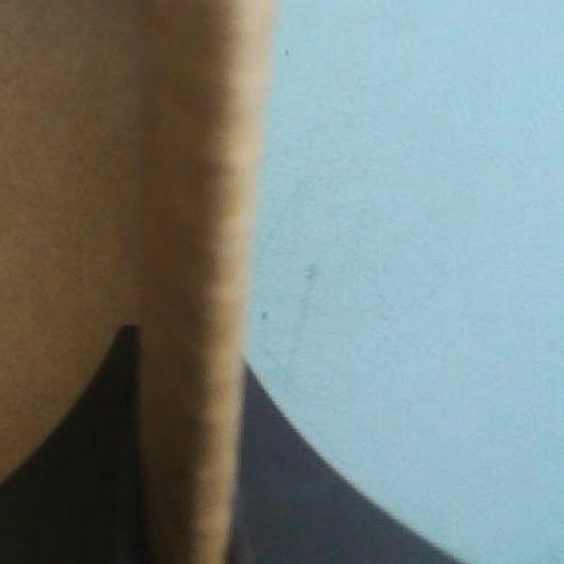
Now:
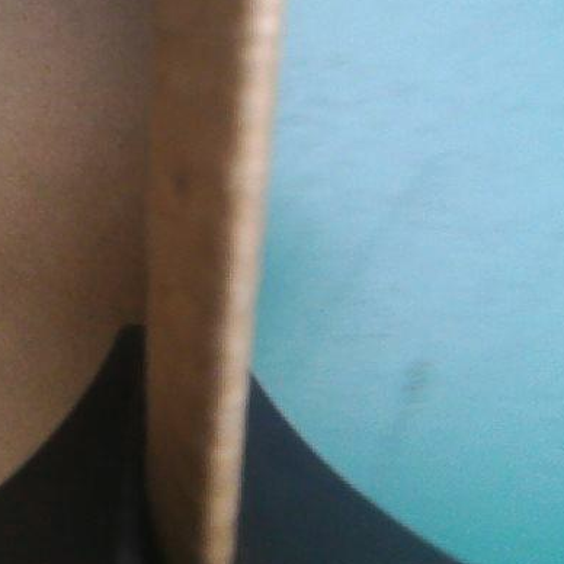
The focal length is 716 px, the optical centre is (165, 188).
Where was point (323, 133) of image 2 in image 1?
[262, 165]
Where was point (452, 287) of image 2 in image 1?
[322, 230]
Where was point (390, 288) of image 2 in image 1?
[295, 230]
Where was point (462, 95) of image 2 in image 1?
[319, 151]
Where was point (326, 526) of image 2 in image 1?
on the gripper
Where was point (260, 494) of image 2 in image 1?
on the gripper
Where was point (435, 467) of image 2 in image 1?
[322, 314]
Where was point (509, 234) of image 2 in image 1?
[344, 208]
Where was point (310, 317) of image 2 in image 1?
[260, 242]
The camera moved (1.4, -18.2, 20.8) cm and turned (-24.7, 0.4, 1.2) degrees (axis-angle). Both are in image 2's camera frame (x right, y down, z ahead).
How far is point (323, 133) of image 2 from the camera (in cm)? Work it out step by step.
Same point in image 1: (262, 165)
Lens distortion: small
Corrected for the turn = (262, 165) rotated by (24.7, -0.4, -1.2) degrees = (264, -172)
Disparity in y = -172 - 133 = -305 px
Pixels from centre = -172 - 188 = -360 px
Depth = (focal length * move down - pixels from centre * move ahead) / disparity = (716 * (-18.2) - (-360) * 20.8) / (-305) = (-13031.2 - (-7488)) / (-305) = -5543.2 / (-305) = 18.2 cm
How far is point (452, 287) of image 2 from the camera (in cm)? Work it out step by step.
Same point in image 1: (322, 230)
Lens distortion: small
Corrected for the turn = (322, 230) rotated by (24.7, -0.4, -1.2) degrees = (325, -95)
Disparity in y = -95 - 287 = -382 px
Pixels from centre = -95 - 188 = -283 px
Depth = (focal length * move down - pixels from centre * move ahead) / disparity = (716 * (-18.2) - (-283) * 20.8) / (-382) = (-13031.2 - (-5886.4)) / (-382) = -7144.8 / (-382) = 18.7 cm
